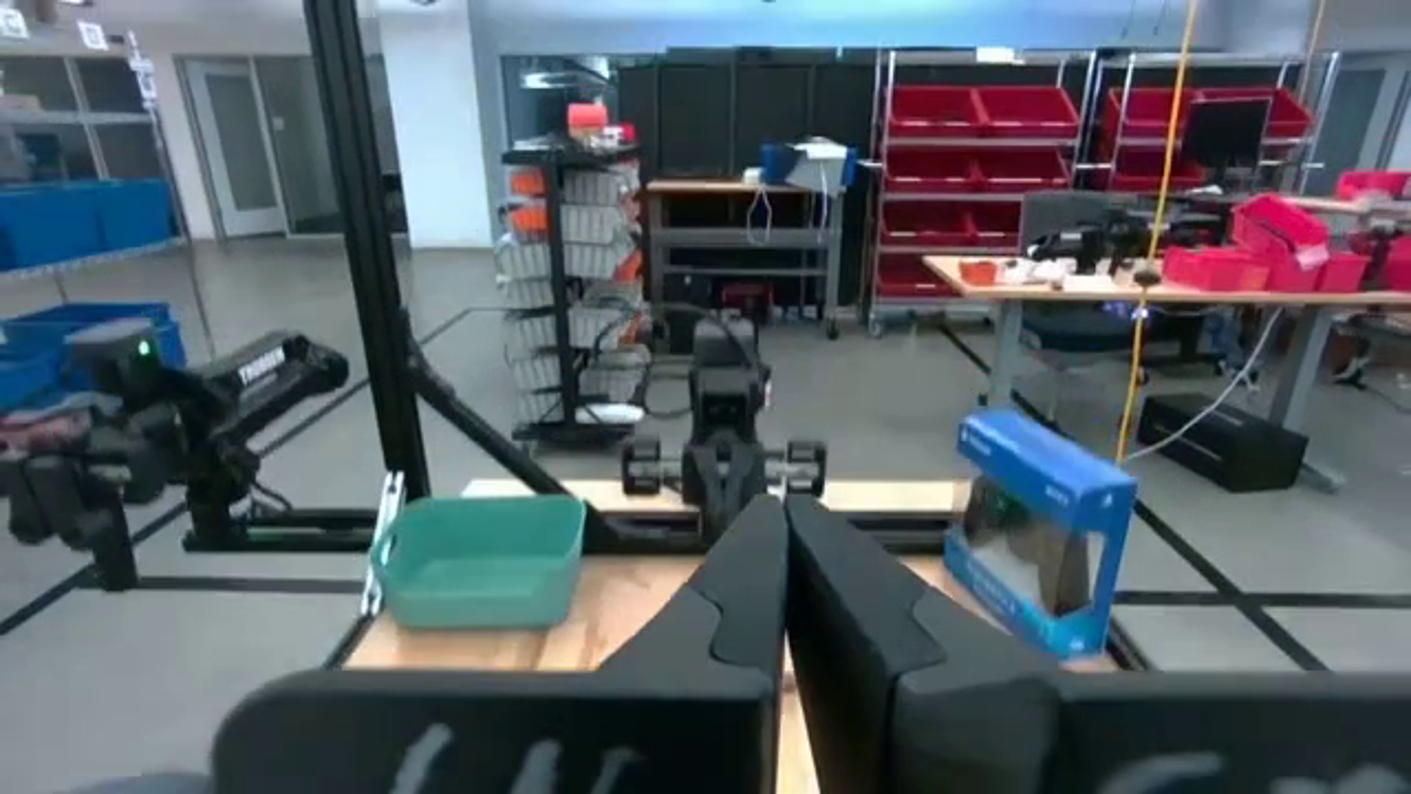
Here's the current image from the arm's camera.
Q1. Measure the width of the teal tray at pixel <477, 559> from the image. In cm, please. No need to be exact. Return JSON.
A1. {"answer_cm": 20}

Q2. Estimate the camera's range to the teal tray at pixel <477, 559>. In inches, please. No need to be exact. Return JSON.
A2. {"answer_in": 31}

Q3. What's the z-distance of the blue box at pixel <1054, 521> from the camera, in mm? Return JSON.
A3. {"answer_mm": 602}

